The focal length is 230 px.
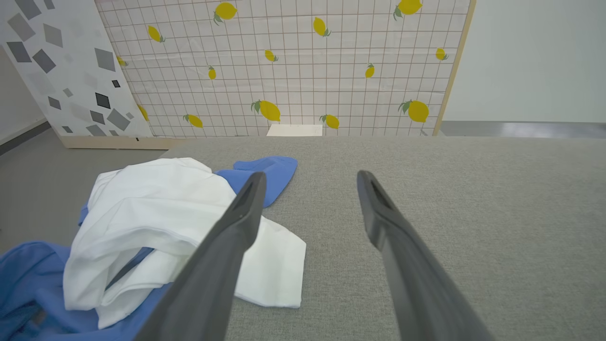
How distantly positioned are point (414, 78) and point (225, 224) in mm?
896

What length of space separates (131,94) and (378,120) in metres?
0.999

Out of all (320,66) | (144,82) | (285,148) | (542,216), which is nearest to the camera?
(542,216)

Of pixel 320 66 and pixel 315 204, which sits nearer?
pixel 315 204

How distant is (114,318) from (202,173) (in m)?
0.150

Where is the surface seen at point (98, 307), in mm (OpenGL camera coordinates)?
(-165, -119, -182)

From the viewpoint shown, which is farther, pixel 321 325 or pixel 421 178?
pixel 421 178

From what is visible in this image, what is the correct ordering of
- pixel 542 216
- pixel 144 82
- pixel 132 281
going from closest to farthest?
pixel 132 281
pixel 542 216
pixel 144 82

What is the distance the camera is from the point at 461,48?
0.736m

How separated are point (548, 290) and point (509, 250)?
4.3 cm

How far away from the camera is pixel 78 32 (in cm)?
81.1

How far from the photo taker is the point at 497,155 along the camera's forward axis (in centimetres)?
36.0

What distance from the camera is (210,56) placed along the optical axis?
832 millimetres

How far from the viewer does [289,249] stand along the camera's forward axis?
222 millimetres

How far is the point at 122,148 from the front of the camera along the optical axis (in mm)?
1119

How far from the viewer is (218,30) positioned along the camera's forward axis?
779mm

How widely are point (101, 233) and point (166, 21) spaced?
852mm

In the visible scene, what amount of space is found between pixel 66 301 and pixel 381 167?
0.362 m

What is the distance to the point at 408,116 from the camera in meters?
0.886

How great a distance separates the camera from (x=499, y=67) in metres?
0.905

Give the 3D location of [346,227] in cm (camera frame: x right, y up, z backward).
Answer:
(5.2, -7.3, -25.9)

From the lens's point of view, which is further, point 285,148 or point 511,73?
point 511,73

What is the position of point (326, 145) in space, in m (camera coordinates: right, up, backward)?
(0.046, 0.030, -0.415)
